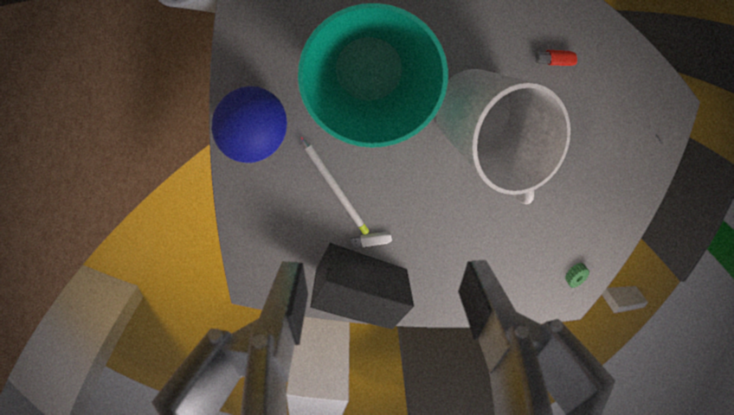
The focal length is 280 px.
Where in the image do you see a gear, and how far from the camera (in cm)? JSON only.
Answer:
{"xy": [576, 275], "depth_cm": 36.4}

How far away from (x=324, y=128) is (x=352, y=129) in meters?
0.025

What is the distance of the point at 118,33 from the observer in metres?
0.325

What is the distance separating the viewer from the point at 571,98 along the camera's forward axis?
239mm

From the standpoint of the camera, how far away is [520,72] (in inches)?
8.97

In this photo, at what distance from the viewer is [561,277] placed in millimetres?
389

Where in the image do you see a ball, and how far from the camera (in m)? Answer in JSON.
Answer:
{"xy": [248, 124], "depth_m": 0.190}

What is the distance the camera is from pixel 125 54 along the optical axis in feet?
1.226

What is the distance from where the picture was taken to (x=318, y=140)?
0.264 meters

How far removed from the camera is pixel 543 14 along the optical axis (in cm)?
19.4

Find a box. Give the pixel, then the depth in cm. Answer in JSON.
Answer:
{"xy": [361, 288], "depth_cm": 28.9}

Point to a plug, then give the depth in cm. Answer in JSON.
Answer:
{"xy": [371, 239], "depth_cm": 32.0}

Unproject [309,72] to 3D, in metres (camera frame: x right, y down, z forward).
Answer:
(-0.037, -0.086, 0.162)

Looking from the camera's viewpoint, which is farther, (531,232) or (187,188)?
(187,188)

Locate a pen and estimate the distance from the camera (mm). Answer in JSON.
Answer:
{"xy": [334, 186], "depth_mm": 282}

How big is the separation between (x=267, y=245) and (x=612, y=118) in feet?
1.535

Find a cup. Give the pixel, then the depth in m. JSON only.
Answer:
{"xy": [372, 75], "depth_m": 0.230}

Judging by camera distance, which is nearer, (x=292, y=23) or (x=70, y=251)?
(x=292, y=23)

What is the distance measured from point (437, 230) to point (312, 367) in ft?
3.476

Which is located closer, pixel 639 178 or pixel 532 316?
pixel 639 178

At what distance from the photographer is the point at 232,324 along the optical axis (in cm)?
169.5

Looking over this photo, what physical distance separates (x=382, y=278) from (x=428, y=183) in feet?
0.393

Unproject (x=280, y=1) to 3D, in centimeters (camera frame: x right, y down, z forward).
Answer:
(-7.5, -18.1, 19.2)
